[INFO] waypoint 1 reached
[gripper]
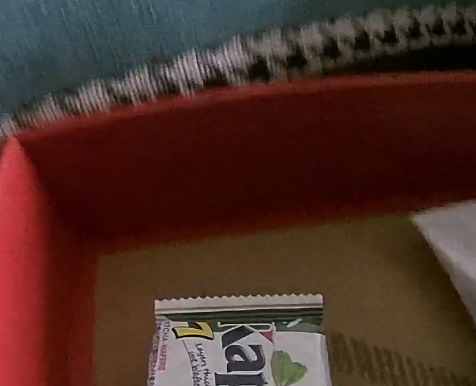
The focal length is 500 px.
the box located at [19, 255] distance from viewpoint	16.3 cm.
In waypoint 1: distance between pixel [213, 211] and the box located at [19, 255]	8.0 cm.
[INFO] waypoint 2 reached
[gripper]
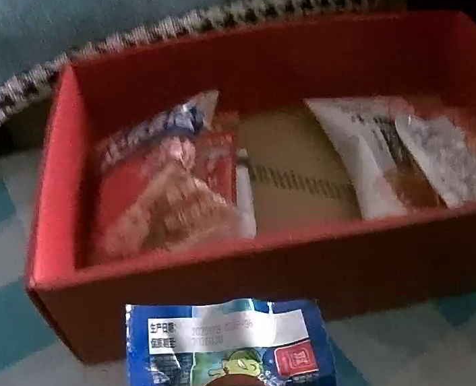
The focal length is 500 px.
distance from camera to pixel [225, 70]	34.3 cm.
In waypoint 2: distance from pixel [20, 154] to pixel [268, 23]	20.5 cm.
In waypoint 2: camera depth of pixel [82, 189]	28.5 cm.
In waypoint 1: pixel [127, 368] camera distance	17.8 cm.
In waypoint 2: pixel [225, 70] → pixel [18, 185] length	16.6 cm.
